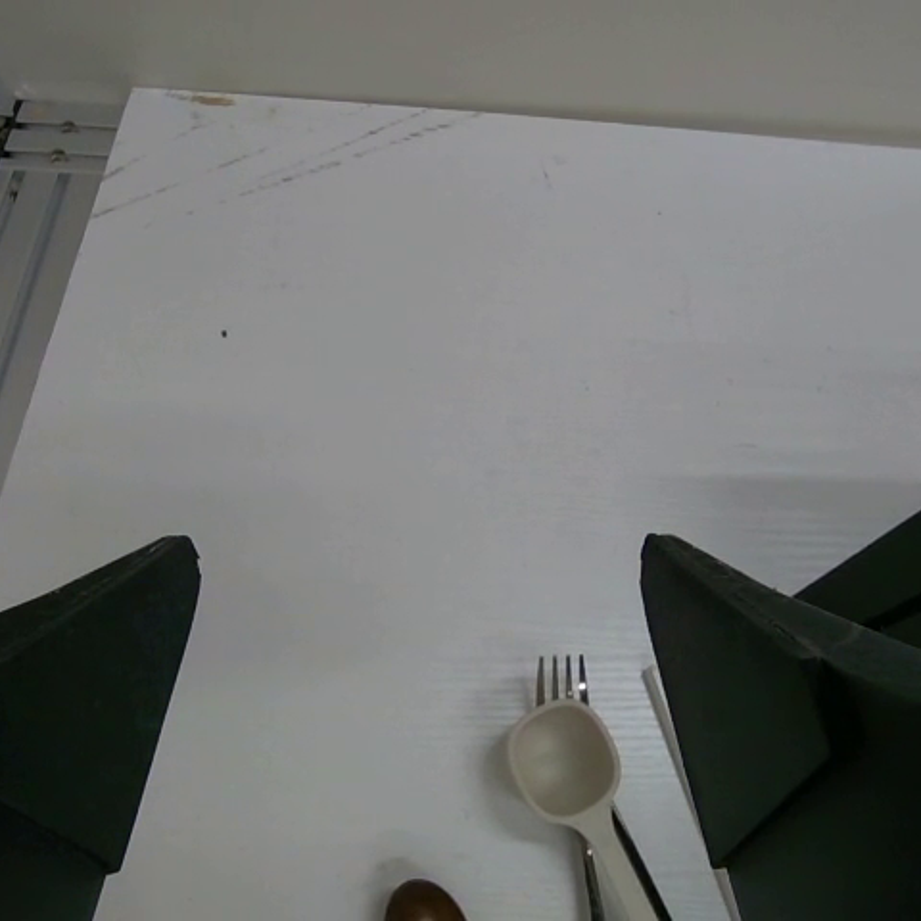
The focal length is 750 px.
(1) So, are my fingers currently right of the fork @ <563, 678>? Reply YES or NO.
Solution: NO
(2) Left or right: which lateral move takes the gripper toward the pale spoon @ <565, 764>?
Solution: right
